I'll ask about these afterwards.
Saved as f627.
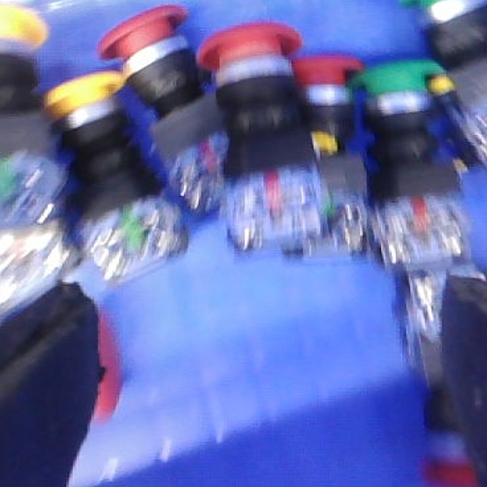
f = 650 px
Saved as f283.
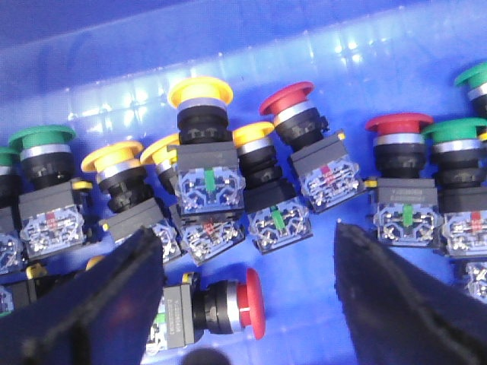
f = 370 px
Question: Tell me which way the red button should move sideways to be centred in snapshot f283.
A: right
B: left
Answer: B

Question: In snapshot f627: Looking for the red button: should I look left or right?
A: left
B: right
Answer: A

